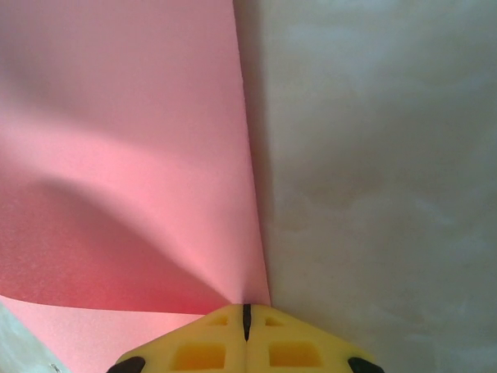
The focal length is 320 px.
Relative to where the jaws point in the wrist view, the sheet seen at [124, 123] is 5.4cm up.
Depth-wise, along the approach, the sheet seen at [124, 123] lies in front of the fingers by 1.7cm.
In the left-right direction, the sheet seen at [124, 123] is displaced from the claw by 3.3cm left.
